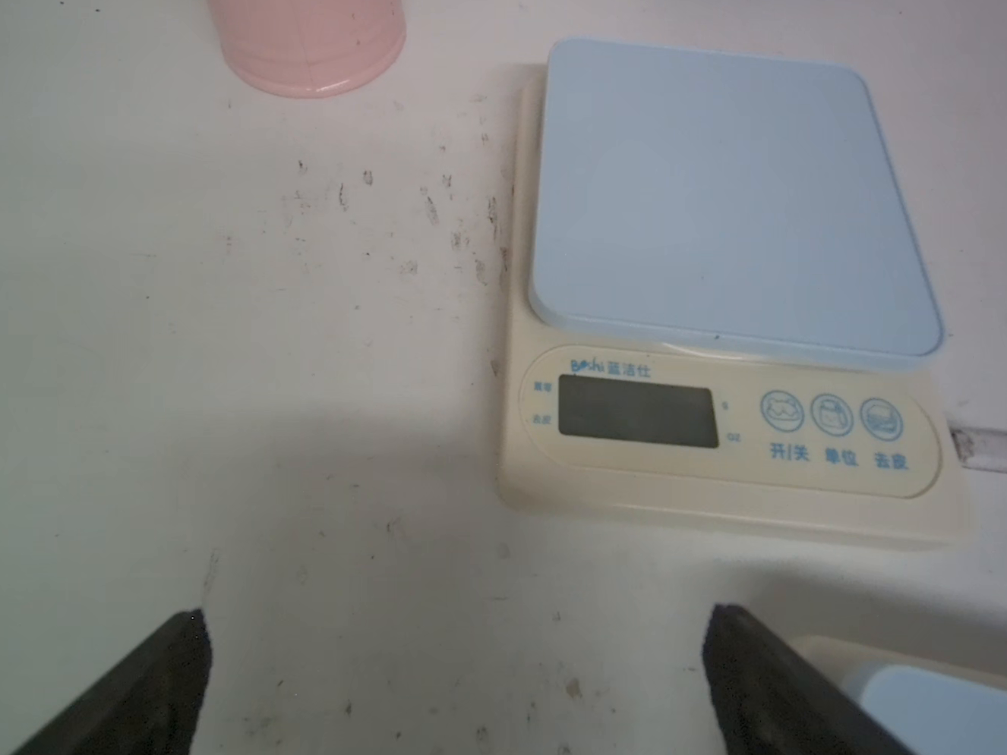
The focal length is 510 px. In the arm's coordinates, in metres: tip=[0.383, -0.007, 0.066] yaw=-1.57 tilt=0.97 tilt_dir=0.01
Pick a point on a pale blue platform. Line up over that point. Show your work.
Pale blue platform: at (725, 234)
Spot straight below the gripper: (464, 639)
Error right in the image ~ 0.087 m
Error up in the image ~ 0.111 m
Image right, in the arm's axes = (cos(yaw), sin(yaw)) = (cos(-1.57), sin(-1.57)) = (0.001, -1.000)
Image up, in the arm's axes = (-sin(yaw), cos(yaw)) = (1.000, 0.001)
Move = error right * image right + error up * image up = 0.087 * (0.001, -1.000) + 0.111 * (1.000, 0.001) = (0.111, -0.087) m
Target = tip + move = (0.383, -0.007) + (0.111, -0.087) = (0.494, -0.094) m
Length of the move = sqrt(0.111**2 + (-0.087)**2) = 0.141 m
Lined up before the move (within 0.02 m)? 0.141 >= 0.02, so no
